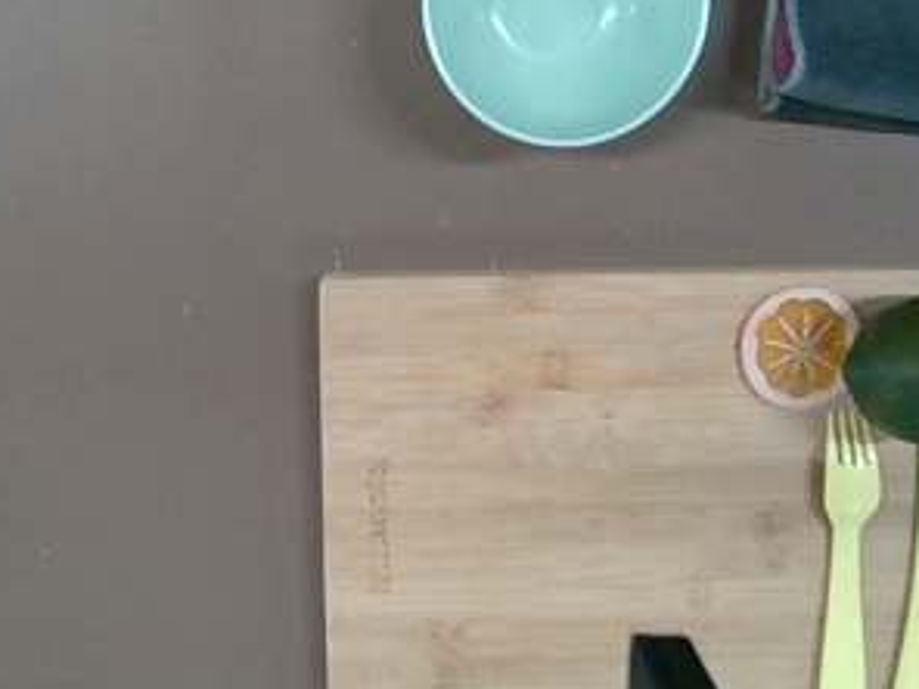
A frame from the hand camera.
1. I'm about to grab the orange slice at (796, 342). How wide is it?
1.9 inches
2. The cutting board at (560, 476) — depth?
22.5 inches
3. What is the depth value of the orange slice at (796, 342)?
21.8 inches
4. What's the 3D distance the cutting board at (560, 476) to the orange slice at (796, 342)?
5.0 inches
